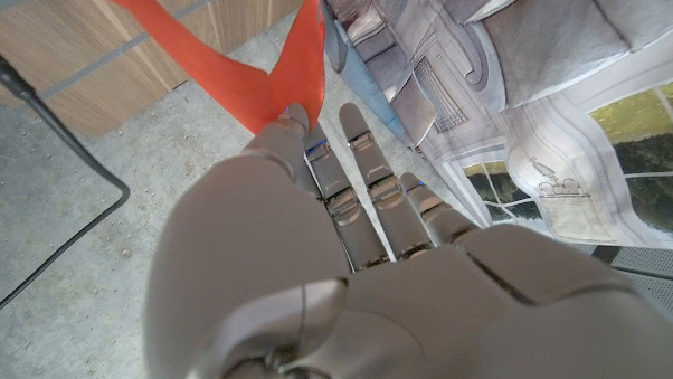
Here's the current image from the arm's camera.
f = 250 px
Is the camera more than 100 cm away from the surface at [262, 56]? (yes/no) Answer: no
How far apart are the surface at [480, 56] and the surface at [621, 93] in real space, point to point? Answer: They're about 22.4 cm apart.
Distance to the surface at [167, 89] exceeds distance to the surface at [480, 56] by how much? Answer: 16.1 cm behind.
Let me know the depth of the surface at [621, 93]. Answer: Around 39.2 cm.
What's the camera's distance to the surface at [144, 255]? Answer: Somewhere near 67.3 cm.
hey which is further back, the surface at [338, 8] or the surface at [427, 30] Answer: I think the surface at [338, 8].
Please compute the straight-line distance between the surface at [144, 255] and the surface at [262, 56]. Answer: 63.5 cm
